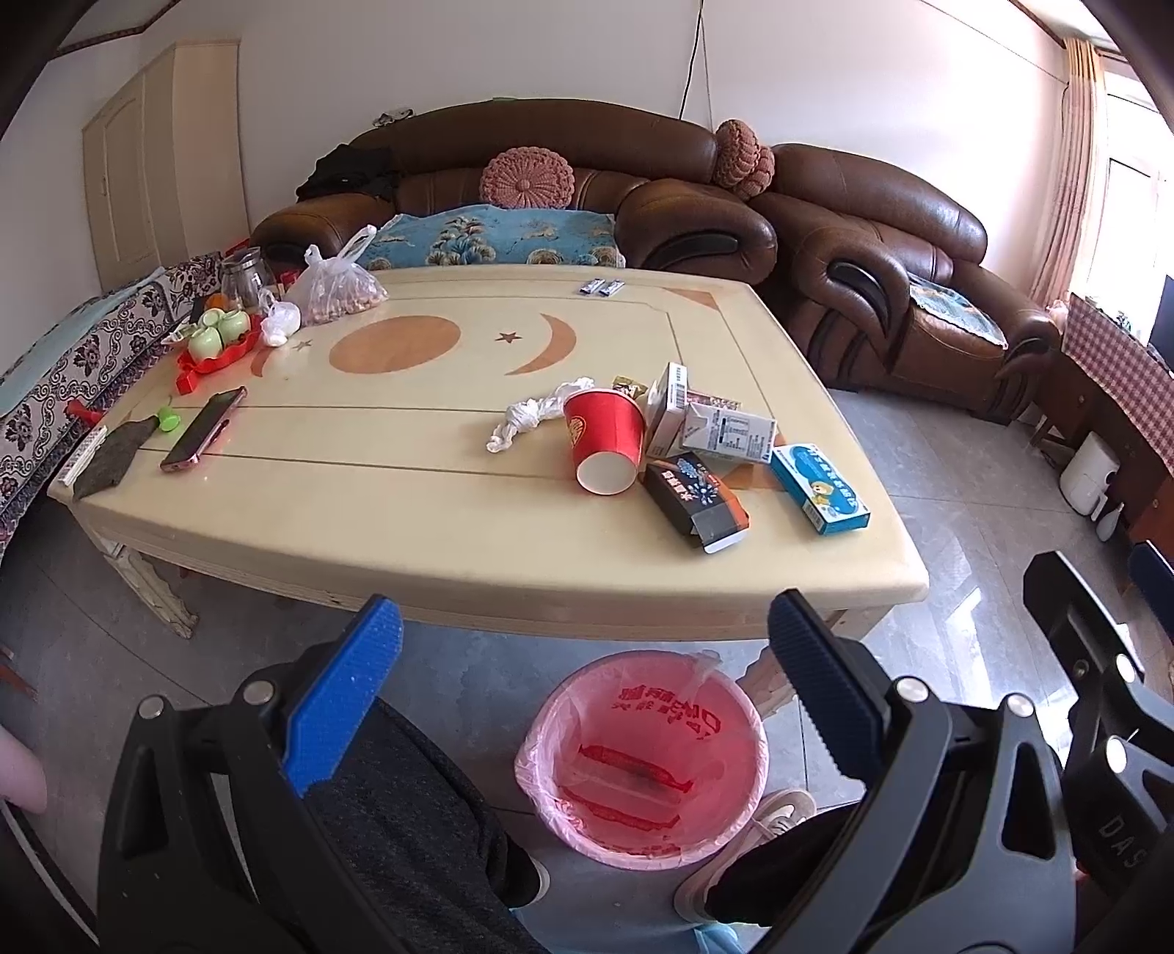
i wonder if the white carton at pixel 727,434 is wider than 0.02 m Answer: yes
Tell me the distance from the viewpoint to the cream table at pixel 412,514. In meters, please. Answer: approximately 0.378 m
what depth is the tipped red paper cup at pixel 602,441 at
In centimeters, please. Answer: approximately 37.7 cm
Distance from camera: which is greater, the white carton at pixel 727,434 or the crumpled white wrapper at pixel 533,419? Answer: the crumpled white wrapper
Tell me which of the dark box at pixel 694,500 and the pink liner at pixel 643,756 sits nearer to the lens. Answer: the dark box
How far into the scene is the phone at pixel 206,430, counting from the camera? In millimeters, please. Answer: approximately 423 mm
